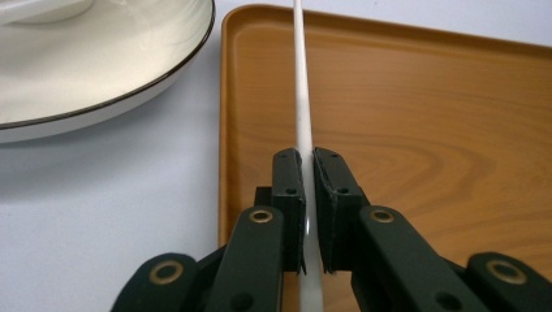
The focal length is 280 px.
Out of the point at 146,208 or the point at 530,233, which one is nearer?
the point at 146,208

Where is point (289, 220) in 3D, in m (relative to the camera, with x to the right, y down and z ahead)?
(0.004, 0.017, 0.077)

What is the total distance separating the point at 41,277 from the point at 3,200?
35mm

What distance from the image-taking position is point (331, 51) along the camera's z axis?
0.20m

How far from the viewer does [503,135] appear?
184mm

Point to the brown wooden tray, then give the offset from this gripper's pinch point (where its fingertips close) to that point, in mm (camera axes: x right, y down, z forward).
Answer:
(422, 130), offset (79, -23, 57)

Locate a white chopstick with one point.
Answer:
(300, 78)

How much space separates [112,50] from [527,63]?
33.5cm

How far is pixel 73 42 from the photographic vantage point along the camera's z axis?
14.8 centimetres

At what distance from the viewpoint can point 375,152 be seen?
5.97 inches

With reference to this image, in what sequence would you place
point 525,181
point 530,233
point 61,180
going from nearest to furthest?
point 61,180 → point 530,233 → point 525,181

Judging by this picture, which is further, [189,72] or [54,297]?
[189,72]

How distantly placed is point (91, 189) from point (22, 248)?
0.03 m

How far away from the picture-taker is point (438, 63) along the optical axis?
8.74 inches

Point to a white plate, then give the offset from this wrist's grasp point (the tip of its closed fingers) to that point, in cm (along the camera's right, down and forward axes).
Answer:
(98,72), offset (-9.9, -5.0, 2.7)

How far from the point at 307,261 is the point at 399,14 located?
266 mm

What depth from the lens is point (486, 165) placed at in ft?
0.54

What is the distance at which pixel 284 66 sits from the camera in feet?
0.59

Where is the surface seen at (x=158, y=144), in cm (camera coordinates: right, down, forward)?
(-5.5, -0.5, 13.1)

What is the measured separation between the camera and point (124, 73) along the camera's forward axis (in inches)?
5.63
